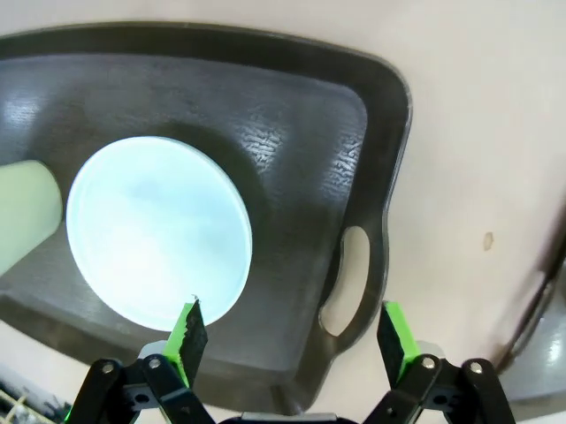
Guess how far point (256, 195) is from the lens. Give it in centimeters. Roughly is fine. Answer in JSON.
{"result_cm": 21}

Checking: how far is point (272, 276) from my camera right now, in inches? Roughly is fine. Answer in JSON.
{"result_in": 9}

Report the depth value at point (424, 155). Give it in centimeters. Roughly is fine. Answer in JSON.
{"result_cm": 20}

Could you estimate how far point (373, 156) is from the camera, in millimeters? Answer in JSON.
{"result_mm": 187}

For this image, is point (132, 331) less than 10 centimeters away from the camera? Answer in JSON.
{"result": false}

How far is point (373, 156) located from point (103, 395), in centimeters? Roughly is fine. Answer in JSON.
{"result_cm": 18}

